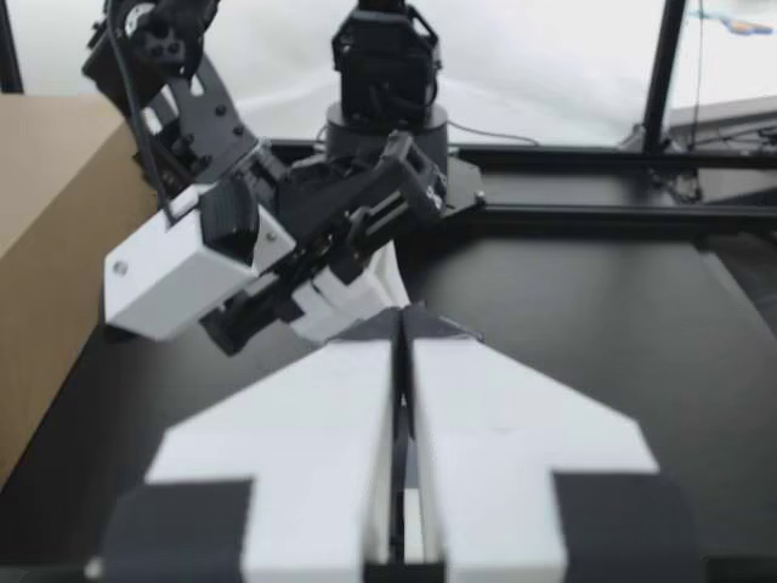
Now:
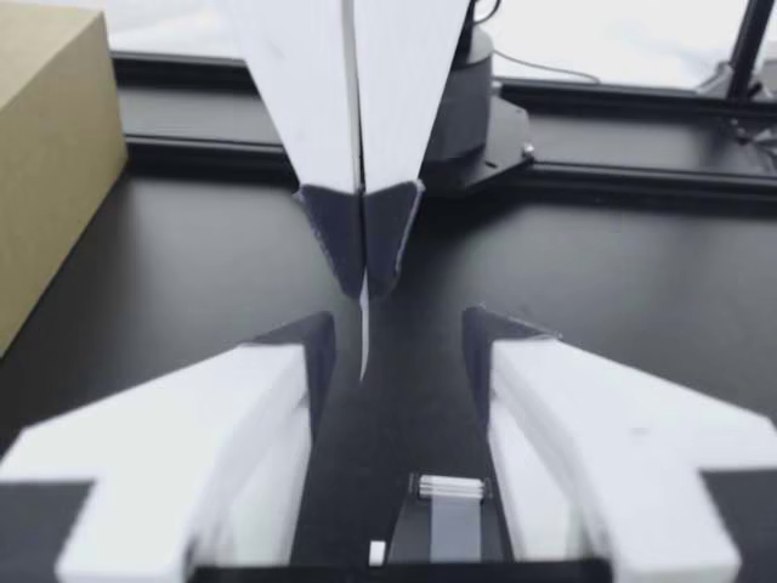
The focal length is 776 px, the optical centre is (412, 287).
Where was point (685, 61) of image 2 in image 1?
[607, 125]
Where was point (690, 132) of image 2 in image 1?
[616, 180]
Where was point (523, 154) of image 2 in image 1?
[476, 198]
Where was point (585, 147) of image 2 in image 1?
[529, 194]
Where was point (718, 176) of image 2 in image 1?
[635, 210]
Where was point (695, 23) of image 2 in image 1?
[613, 94]
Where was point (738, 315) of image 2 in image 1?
[651, 309]
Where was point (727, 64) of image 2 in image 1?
[641, 126]
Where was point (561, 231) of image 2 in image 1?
[511, 256]
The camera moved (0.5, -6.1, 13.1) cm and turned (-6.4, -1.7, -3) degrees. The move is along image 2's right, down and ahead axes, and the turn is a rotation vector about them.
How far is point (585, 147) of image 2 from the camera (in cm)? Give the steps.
Same point in image 1: (529, 194)
Lens distortion: small
Without the rotation = (529, 194) rotated by (6.4, 1.7, 3) degrees = (562, 111)
Shift in y = 111 - 147 = -36 px
Pixels from centre = 111 - 287 = -176 px
Depth = (focal length · move down - pixels from centre · move ahead) / shift = (776 · (-6.1) - (-176) · 13.1) / (-36) = (-4733.6 - (-2305.6)) / (-36) = -2428 / (-36) = 67.4 cm
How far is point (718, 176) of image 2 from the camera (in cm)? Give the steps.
Same point in image 1: (635, 210)
Lens distortion: small
Without the rotation = (635, 210) rotated by (6.4, 1.7, 3) degrees = (670, 133)
Shift in x = 670 - 718 = -48 px
Pixels from centre = 670 - 412 = 258 px
Depth = (focal length · move right - pixels from centre · move ahead) / shift = (776 · 0.5 - 258 · 13.1) / (-48) = (388 - 3379.8) / (-48) = -2991.8 / (-48) = 62.3 cm
